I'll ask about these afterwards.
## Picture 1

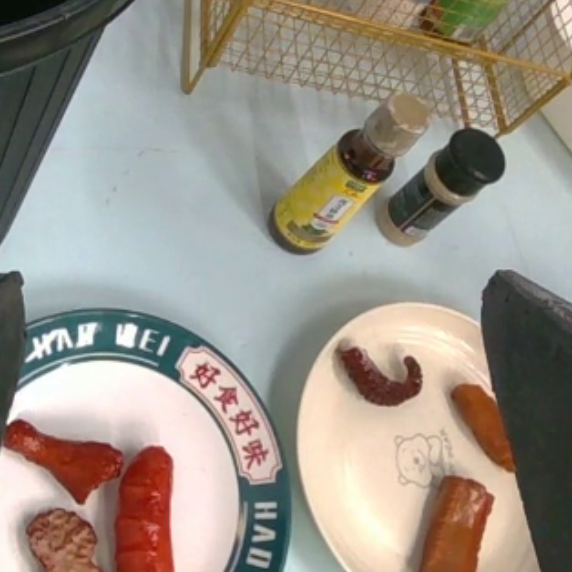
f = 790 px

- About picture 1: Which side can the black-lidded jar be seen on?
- right
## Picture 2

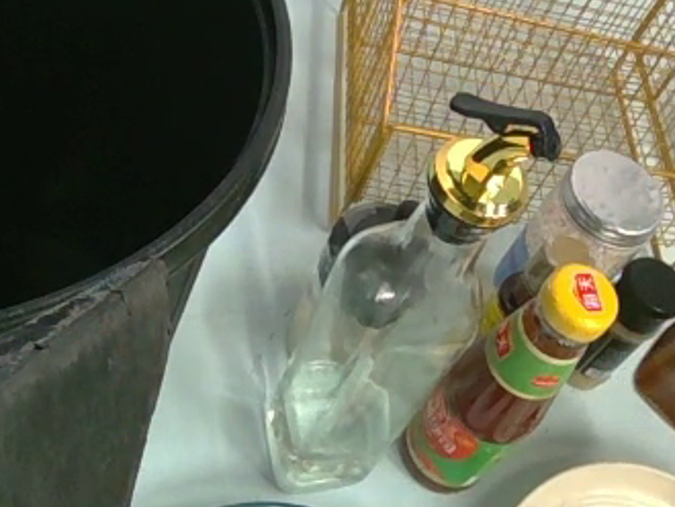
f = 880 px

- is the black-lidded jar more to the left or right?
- right
